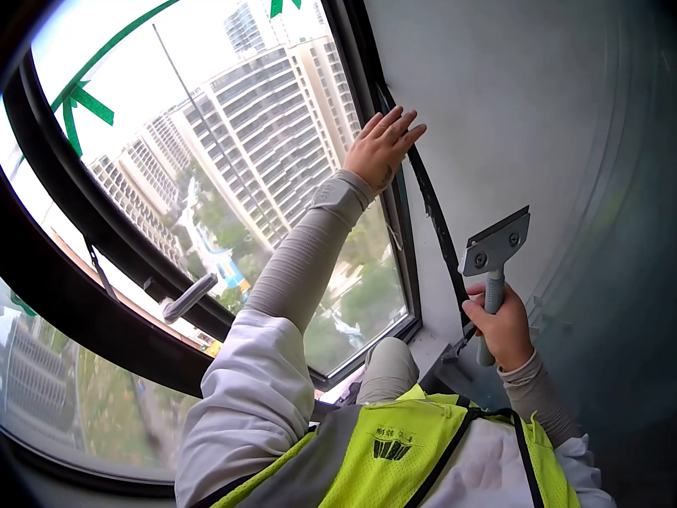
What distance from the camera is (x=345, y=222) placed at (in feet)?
1.110

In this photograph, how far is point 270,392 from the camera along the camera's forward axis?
19.3cm

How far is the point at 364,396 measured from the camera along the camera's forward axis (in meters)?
0.567

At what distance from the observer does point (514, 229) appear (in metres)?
0.235

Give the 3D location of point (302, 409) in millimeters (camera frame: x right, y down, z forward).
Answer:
(-40, 154, 226)

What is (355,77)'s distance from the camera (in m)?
0.392

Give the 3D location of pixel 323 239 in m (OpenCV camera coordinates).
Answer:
(-0.019, -0.017, 0.318)

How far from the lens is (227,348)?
231 millimetres

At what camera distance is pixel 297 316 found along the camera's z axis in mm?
299

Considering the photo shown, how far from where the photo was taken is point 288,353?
25.4cm

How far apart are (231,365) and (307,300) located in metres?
0.126

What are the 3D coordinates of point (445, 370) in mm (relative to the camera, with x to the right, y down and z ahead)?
(532, 586, 1136)

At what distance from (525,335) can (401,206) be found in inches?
17.35

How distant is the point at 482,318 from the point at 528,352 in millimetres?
74

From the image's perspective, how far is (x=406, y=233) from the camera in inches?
26.92

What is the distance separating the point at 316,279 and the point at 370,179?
152 millimetres
